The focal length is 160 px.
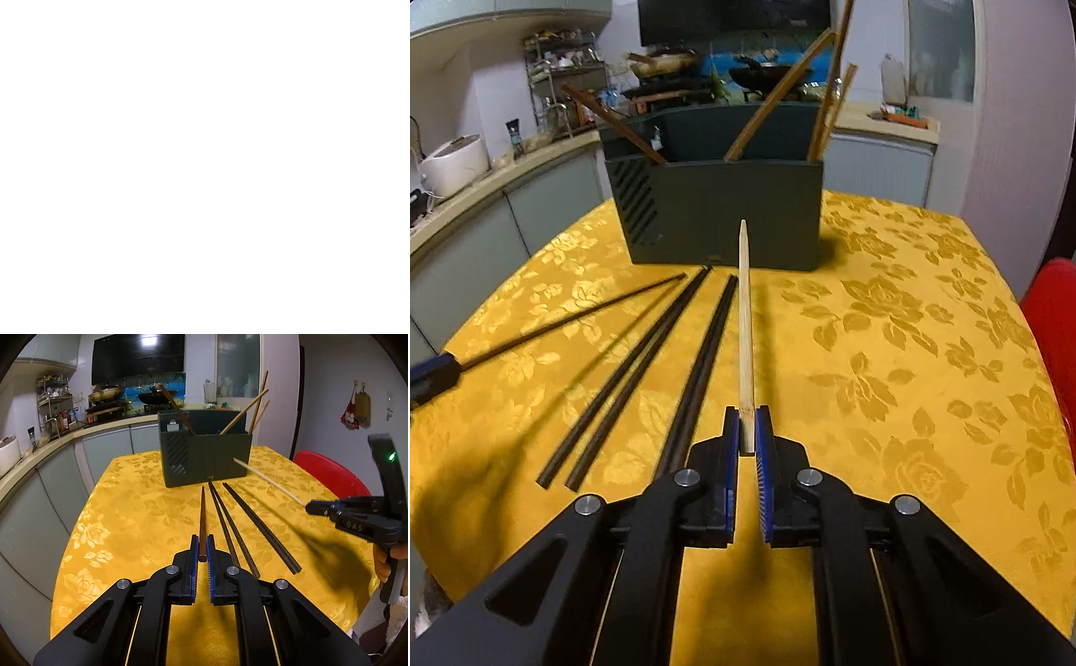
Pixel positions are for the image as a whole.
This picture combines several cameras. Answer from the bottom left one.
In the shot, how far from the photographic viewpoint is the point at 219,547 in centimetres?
21.7

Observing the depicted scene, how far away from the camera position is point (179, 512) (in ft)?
0.914

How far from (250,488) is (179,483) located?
0.162 metres

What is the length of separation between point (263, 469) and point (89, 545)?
47.1cm

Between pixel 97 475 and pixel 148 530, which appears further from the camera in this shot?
pixel 97 475

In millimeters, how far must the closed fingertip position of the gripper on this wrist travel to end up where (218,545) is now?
98

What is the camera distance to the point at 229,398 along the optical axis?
1.064 meters

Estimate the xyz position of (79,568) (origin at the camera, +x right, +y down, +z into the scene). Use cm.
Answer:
(-18.5, 10.0, 16.4)

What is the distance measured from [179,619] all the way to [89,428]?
3.742 feet

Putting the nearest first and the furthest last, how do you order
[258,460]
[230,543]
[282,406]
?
[230,543]
[258,460]
[282,406]

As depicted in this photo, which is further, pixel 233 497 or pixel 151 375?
pixel 151 375

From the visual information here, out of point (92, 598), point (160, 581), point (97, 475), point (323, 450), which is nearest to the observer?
point (160, 581)

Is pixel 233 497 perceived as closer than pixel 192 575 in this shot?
No

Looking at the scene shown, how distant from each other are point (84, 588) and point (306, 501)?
45.5 cm

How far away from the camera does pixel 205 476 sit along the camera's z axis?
357mm

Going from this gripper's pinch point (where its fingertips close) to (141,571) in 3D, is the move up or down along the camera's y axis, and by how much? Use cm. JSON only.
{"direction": "down", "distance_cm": 5.6}

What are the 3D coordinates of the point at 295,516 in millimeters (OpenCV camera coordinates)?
(185, 29, 273)

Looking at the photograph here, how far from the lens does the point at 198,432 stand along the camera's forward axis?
328mm

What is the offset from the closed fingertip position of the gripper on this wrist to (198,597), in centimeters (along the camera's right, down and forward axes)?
(-0.4, 7.6, 2.5)

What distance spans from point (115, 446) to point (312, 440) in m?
2.272

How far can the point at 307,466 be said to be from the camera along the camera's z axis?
745 mm

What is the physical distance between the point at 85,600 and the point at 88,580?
0.108 feet

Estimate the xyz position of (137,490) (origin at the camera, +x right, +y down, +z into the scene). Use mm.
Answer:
(-148, -23, 333)

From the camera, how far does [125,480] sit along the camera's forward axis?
1.227 ft

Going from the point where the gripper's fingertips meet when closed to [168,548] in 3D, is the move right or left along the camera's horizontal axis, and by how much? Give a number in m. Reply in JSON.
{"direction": "left", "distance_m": 0.048}

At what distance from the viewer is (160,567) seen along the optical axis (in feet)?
0.614

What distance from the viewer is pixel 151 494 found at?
0.323 meters
